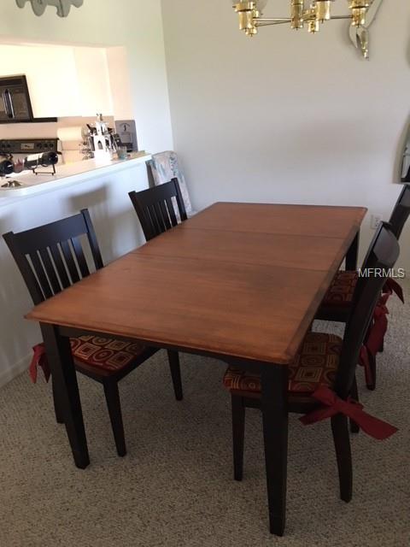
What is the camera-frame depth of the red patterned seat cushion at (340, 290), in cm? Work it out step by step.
Edge pixels: (344, 271), (335, 305)
Real span across the view ≈ 16.9 cm
Span in the image = √((344 - 335)² + (305 - 271)²) = 35 px
Focal length ≈ 460 px
Depth = focal length × real span / span in the image = 460 × 16.9 / 35 = 222.1 cm
